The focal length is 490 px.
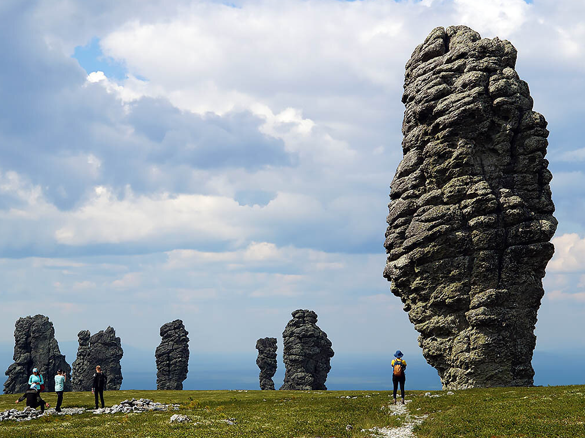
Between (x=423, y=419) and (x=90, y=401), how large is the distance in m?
46.5

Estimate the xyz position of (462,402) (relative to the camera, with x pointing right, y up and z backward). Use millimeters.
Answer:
(14757, -15945, -42355)

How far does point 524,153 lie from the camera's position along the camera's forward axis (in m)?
67.0

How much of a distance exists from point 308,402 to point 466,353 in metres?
24.8

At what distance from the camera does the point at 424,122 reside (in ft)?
235

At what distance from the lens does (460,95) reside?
221 feet

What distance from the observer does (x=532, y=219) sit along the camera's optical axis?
212 feet

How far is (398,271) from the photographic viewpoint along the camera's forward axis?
67871 mm

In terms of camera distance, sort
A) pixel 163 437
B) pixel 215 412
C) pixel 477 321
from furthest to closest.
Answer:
1. pixel 477 321
2. pixel 215 412
3. pixel 163 437

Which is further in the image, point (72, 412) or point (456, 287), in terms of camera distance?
point (456, 287)

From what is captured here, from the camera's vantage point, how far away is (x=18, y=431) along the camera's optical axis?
122ft

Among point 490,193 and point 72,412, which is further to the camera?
point 490,193

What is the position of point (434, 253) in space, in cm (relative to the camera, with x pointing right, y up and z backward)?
(1869, -458, -6450)

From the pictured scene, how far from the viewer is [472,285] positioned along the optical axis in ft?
208

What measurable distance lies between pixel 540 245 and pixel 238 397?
44428 millimetres

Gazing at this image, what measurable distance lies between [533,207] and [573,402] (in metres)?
35.0

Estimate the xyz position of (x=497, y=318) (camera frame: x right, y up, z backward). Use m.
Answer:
(25.68, -12.47, -61.34)

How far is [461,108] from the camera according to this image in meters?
66.4

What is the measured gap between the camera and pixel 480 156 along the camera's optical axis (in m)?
67.6

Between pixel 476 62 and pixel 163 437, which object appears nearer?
pixel 163 437

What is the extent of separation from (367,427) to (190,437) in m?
12.4

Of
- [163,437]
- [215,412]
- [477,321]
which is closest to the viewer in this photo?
[163,437]

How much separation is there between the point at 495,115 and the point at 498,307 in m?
26.1
